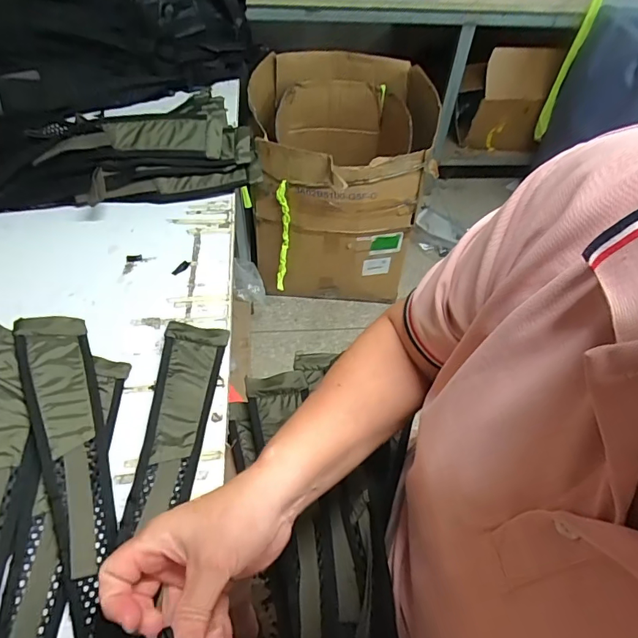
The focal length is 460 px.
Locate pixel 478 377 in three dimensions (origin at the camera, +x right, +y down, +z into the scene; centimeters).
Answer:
(9.8, 3.6, 28.4)

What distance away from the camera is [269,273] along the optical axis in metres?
1.492

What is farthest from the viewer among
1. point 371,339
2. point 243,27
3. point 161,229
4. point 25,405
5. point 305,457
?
point 243,27

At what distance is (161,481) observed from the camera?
1.525 feet

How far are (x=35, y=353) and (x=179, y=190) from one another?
35.5 centimetres

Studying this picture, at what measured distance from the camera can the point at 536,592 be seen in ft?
0.758

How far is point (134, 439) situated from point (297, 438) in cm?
24.1

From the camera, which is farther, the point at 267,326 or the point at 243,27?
the point at 267,326

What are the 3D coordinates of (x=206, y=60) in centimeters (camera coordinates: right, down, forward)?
(-26.1, -59.7, 106.7)

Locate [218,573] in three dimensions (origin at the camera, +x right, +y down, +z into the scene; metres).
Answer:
(-0.062, 0.156, 0.283)

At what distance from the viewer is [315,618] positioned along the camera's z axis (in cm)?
41.0

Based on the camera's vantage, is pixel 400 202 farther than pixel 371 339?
Yes

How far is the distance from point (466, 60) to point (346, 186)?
0.817 meters

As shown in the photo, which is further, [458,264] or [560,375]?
[458,264]

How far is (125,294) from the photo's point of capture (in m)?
0.626

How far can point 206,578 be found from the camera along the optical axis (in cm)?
28.2

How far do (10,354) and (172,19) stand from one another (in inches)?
40.19

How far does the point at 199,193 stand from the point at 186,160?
5.4cm

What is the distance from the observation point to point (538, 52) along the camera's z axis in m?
1.655

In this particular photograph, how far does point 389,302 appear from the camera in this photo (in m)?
1.661

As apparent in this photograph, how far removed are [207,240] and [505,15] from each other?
1.442 metres

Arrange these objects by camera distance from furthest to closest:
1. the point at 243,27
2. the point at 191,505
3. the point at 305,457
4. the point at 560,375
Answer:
the point at 243,27 → the point at 305,457 → the point at 191,505 → the point at 560,375

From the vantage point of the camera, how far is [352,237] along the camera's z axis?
135.4cm
